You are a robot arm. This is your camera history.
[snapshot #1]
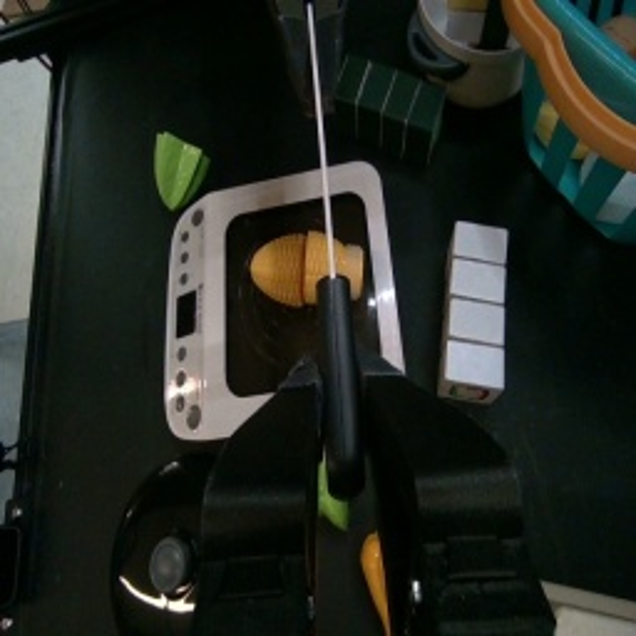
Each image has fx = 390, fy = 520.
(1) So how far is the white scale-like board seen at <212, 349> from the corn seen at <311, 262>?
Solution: ~0.089m
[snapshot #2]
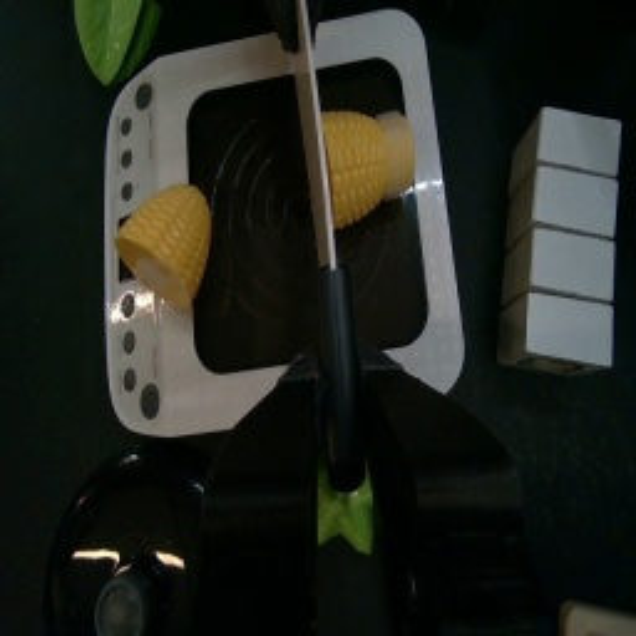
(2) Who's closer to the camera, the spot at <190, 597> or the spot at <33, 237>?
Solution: The spot at <190, 597>
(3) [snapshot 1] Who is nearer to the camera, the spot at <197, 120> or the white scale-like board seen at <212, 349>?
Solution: The white scale-like board seen at <212, 349>
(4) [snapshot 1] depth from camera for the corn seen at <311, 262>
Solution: ~0.260m
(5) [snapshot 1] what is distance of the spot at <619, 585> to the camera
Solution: ~0.230m
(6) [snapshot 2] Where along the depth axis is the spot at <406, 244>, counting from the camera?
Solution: ~0.199m
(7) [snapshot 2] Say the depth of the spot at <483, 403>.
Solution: ~0.193m
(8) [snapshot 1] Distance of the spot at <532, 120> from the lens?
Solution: ~0.286m
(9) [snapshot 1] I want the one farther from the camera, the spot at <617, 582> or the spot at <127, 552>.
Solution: The spot at <127, 552>
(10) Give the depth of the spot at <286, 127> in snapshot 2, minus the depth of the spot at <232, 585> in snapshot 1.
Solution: 0.145m
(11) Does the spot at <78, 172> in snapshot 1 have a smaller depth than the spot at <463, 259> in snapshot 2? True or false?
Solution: False
